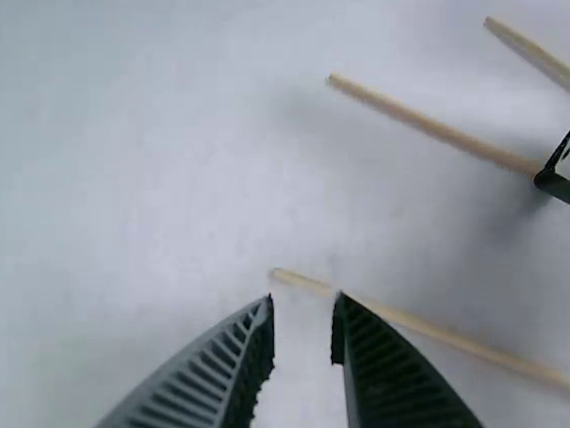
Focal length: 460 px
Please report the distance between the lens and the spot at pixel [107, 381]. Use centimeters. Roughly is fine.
21 centimeters

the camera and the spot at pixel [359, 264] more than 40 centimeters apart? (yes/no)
No

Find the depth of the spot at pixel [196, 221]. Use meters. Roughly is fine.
0.25 meters

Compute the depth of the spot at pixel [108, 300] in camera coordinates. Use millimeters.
233 millimeters

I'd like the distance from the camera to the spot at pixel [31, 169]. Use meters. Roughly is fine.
0.29 meters

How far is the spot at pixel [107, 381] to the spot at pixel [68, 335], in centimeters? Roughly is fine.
3 centimeters

